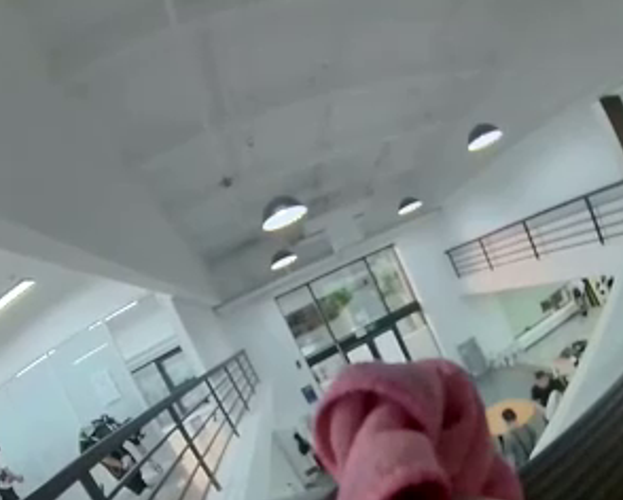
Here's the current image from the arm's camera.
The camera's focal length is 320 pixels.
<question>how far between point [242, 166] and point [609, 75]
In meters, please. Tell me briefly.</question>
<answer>Best guess: 5.18 m.</answer>
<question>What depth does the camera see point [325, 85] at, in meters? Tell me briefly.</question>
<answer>The camera is 4.06 m from point [325, 85].</answer>
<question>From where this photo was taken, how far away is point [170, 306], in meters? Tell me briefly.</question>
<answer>It's about 4.27 m away.</answer>
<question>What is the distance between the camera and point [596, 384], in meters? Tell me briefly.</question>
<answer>It's roughly 1.55 m from the lens.</answer>
